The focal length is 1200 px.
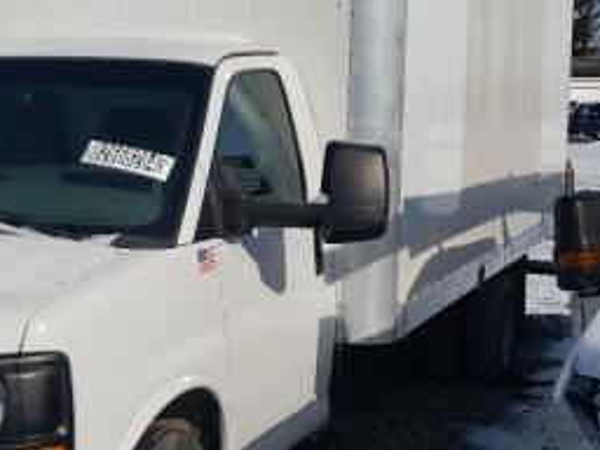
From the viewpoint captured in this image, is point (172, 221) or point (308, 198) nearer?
point (172, 221)

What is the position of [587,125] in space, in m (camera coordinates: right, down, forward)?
(11.94, -4.21, 52.88)

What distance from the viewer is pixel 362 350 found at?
6756mm

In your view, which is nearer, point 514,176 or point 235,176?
point 235,176

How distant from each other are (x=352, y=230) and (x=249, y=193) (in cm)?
56

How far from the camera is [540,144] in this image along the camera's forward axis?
9.42 metres

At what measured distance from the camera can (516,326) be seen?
9297 millimetres

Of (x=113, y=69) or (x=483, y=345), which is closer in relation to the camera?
(x=113, y=69)

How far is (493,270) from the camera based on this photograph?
7.80 m

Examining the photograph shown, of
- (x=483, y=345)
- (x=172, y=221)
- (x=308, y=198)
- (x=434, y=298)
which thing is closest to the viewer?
(x=172, y=221)

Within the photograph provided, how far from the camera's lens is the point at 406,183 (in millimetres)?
5677

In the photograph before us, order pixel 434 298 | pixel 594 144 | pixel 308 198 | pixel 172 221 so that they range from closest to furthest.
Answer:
pixel 172 221, pixel 308 198, pixel 434 298, pixel 594 144

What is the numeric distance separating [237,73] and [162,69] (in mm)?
316

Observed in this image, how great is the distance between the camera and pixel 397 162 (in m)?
5.54

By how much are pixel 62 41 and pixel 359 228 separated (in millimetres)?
1685

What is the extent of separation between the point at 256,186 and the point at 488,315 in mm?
3781

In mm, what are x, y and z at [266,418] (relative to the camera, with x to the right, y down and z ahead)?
(-139, 778, 4865)

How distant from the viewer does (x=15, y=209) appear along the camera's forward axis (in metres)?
4.28

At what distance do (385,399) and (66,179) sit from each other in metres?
4.14

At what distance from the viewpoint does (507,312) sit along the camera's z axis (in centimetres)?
874

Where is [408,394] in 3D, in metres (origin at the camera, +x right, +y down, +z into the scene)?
(0.71, 1.13, 8.17)

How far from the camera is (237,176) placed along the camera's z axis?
184 inches

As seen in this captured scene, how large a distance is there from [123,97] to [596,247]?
1.81 metres
